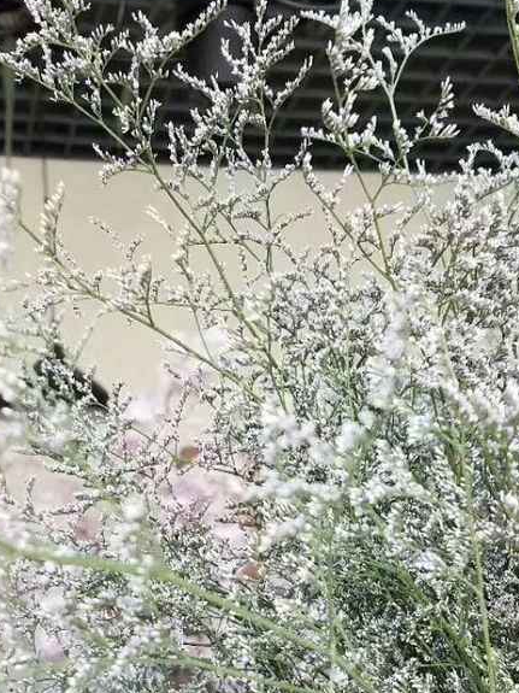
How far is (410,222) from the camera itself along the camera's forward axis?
2.11ft

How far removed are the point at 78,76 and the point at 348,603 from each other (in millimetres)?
287

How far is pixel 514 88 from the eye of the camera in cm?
429

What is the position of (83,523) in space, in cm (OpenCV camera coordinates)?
(-9, 9, 60)

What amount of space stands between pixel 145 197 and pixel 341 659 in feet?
12.6

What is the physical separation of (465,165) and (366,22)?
0.09 m

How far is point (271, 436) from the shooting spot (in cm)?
44

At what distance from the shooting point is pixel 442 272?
61 cm

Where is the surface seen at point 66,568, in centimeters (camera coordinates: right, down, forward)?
(-9, 10, 53)

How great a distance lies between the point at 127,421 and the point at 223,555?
83mm

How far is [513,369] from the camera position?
0.54 meters

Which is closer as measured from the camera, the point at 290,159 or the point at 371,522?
the point at 371,522

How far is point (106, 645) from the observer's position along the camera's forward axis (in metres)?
0.45

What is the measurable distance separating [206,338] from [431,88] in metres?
3.73

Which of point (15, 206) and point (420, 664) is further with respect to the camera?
point (420, 664)

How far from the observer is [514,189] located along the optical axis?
59 cm

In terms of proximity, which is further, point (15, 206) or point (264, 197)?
point (264, 197)

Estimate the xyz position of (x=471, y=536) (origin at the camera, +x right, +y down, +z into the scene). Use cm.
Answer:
(8, 7, 46)

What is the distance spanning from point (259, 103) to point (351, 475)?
0.71 feet

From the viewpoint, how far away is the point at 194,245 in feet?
2.11

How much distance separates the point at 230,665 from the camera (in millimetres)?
497
